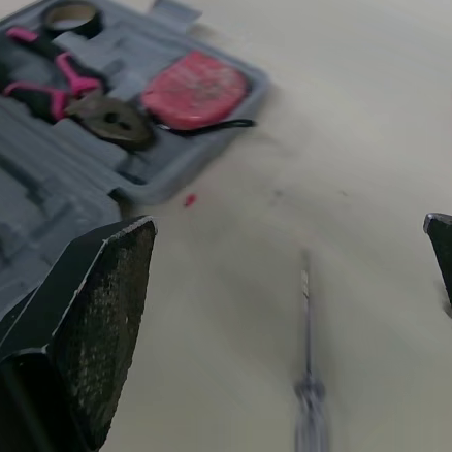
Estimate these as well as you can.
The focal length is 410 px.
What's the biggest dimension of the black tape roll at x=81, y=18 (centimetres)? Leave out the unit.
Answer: 4.4
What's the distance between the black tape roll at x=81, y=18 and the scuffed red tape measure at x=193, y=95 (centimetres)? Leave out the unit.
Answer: 13.8
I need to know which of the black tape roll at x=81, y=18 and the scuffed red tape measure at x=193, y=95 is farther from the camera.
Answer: black tape roll
